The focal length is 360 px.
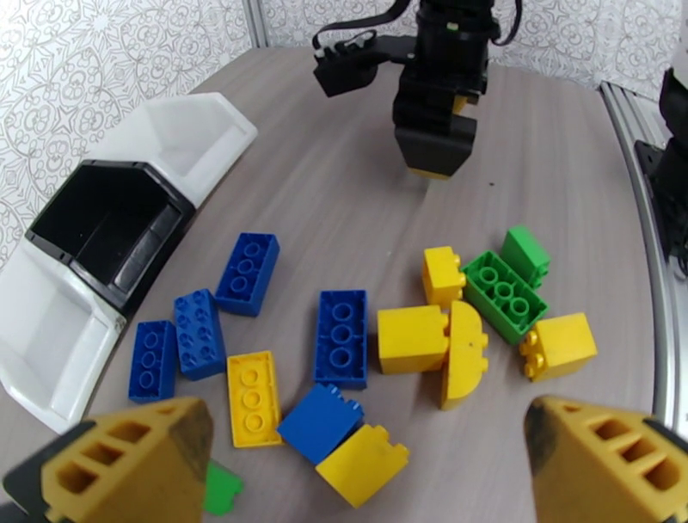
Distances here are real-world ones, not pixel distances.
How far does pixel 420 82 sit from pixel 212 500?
31.0 cm

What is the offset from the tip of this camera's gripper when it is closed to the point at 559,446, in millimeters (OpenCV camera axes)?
(49, 2, -20)

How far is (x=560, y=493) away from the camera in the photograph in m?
0.063

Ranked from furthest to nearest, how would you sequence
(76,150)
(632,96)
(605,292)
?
(632,96)
(76,150)
(605,292)

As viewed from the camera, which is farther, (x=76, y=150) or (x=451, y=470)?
(x=76, y=150)

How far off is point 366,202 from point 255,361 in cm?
17.2

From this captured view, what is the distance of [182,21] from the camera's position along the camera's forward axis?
1.637 feet

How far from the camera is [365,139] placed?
39.2 cm

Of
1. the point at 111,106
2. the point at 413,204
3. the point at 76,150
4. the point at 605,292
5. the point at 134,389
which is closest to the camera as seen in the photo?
the point at 134,389

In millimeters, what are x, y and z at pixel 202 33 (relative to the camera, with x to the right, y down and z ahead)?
(-307, -427, 557)

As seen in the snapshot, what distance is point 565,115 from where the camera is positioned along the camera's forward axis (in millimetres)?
413

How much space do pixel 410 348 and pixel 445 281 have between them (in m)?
0.052

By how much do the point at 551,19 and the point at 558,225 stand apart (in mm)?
459

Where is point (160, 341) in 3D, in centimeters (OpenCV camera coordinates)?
(-14.9, 6.8, 23.3)

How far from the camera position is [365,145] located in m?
0.385

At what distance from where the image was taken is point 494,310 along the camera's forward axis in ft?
0.736

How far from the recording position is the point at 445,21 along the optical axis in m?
0.205

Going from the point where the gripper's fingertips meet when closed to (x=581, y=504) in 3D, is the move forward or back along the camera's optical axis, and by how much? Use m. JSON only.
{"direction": "back", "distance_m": 0.037}

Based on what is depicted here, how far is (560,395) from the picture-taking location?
0.657 feet

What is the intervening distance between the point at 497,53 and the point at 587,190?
1.310 feet

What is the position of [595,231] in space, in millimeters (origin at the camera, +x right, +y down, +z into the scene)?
(225, -18, 284)

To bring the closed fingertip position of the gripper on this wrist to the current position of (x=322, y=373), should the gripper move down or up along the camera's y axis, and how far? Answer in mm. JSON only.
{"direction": "down", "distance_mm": 28}

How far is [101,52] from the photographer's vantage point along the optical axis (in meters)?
0.371

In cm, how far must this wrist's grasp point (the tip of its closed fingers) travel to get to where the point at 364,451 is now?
9.7

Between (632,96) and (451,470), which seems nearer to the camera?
(451,470)

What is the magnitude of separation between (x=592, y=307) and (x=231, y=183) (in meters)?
0.366

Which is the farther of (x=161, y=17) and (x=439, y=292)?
(x=161, y=17)
